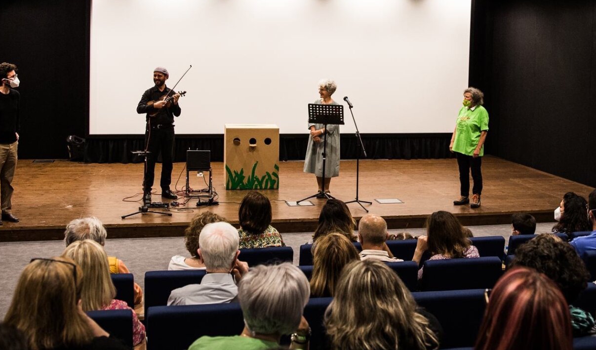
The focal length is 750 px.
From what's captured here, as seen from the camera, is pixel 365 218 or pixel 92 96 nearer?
pixel 365 218

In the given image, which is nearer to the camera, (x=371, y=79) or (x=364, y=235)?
(x=364, y=235)

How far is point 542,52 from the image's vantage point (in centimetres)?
1183

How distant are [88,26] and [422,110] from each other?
562 cm

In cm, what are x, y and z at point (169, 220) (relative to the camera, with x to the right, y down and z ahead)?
(-130, 46, 749)

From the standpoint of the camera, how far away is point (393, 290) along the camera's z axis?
256 cm

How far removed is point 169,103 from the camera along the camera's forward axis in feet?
25.8

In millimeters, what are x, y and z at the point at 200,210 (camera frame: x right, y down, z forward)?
(-1053, 377, 8002)

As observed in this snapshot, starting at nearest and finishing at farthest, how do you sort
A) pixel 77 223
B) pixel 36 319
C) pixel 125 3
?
pixel 36 319, pixel 77 223, pixel 125 3

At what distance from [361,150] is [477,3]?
3.16 meters

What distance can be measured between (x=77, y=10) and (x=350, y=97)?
462 centimetres

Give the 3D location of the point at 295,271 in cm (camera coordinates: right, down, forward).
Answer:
(-1, 31, 244)

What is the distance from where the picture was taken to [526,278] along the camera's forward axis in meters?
1.84

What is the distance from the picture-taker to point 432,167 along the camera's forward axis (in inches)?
468

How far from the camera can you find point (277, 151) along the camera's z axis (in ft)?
29.9

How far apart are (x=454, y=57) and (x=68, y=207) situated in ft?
24.2

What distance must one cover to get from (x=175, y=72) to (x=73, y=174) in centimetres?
237

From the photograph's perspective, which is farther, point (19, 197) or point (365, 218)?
point (19, 197)

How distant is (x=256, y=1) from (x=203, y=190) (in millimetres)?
4087

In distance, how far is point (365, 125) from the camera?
12.4m

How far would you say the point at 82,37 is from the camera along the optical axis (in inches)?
463

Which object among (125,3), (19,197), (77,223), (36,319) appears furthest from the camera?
(125,3)

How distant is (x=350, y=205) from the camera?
8541 millimetres
